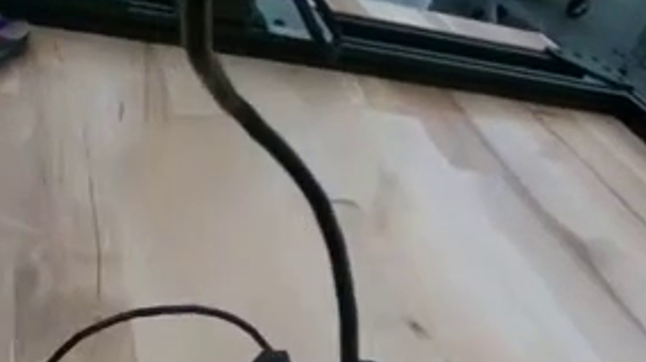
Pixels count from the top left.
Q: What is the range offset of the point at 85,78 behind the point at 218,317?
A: ~13.4 centimetres
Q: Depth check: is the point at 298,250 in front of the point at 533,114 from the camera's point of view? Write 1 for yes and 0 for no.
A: 1
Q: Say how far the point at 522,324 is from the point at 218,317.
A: ~15.3 centimetres
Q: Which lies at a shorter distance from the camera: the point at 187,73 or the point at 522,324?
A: The point at 522,324
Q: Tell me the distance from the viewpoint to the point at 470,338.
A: ~33.6 centimetres
